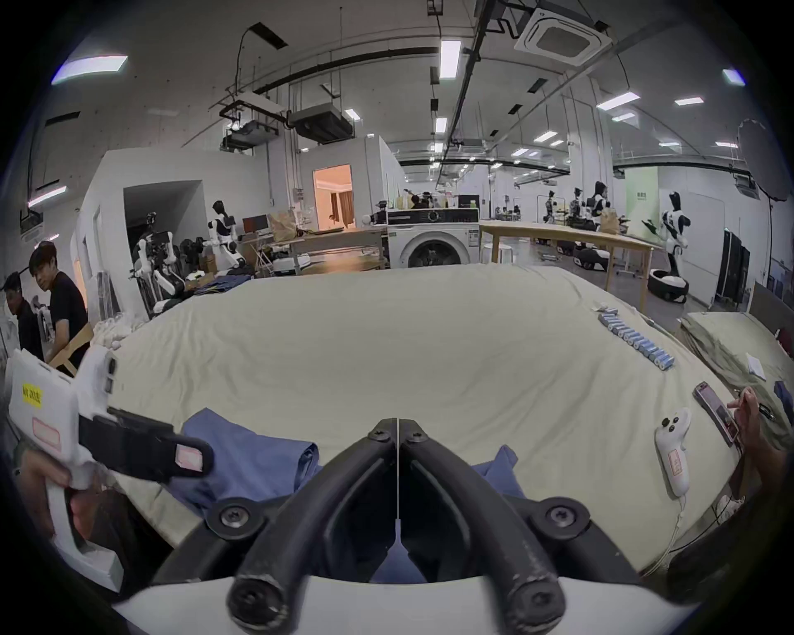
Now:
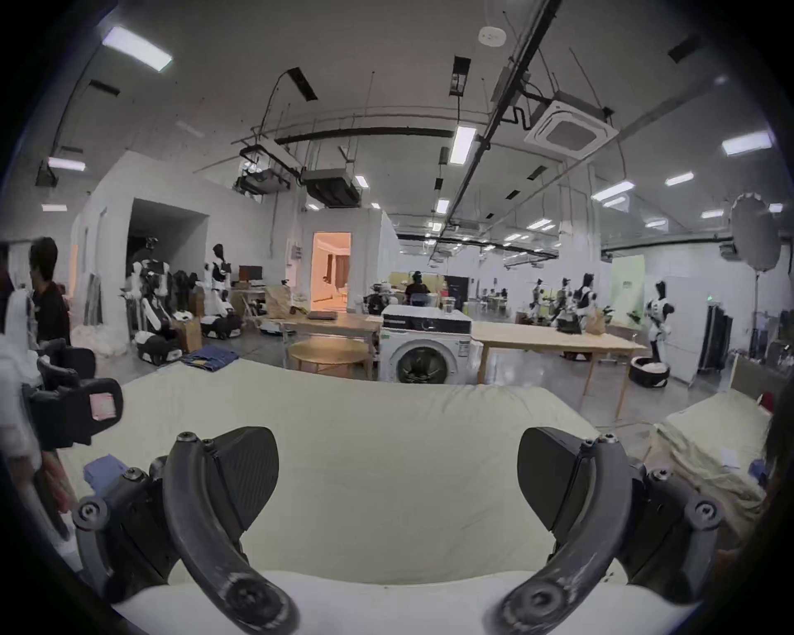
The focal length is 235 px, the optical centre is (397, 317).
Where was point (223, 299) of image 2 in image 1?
[233, 251]
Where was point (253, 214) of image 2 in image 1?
[247, 168]
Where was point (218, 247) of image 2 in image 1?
[218, 203]
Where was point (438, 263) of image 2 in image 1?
[446, 187]
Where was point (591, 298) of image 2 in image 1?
[604, 205]
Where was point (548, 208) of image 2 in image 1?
[552, 121]
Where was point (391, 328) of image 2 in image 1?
[397, 224]
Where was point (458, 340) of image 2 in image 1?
[467, 229]
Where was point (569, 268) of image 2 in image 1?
[580, 179]
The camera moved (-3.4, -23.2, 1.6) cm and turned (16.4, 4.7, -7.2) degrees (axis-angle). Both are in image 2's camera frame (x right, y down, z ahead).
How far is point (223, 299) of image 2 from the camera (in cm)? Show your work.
Match in image 1: (233, 251)
Lens distortion: too large to triangulate
Depth ≈ 320.5 cm
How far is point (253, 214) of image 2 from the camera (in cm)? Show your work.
Match in image 1: (247, 168)
Lens distortion: too large to triangulate
Depth ≈ 492.9 cm
